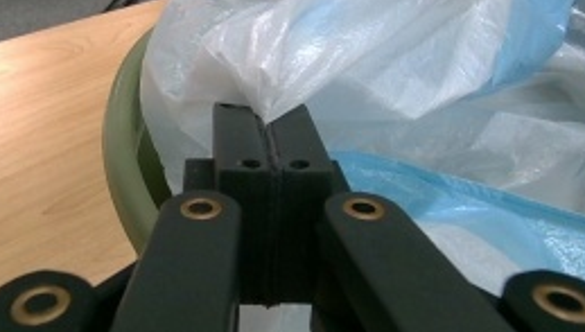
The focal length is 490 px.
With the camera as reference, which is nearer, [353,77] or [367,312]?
[367,312]

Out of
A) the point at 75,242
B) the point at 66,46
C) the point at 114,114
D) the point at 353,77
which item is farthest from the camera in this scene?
the point at 66,46

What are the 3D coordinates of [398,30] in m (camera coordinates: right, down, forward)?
(0.029, -0.037, 0.139)

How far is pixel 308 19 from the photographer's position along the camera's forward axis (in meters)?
0.127

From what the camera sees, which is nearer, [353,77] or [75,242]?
[353,77]

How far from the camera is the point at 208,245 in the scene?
68 mm

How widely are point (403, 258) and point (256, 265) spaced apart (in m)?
0.031

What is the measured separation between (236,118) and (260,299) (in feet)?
0.126

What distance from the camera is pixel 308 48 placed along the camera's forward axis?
0.399ft

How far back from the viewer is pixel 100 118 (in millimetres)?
421

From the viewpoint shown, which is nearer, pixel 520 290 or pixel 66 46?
pixel 520 290

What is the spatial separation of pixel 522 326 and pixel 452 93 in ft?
0.309

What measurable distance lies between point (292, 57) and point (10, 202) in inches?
12.06

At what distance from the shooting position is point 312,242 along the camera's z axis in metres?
0.091

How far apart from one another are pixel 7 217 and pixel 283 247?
0.312 m

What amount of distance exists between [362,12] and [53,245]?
28.5 centimetres

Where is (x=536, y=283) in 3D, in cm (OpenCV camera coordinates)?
(3.1, 1.5, 6.7)

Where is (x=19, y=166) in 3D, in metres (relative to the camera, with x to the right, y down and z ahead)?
(-0.215, 0.000, 0.361)

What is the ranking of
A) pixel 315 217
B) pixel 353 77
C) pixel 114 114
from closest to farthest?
1. pixel 315 217
2. pixel 353 77
3. pixel 114 114

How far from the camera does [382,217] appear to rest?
0.078 meters

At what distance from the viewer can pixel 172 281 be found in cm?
6.1

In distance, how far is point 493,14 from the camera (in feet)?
0.505

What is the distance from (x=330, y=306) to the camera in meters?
0.082
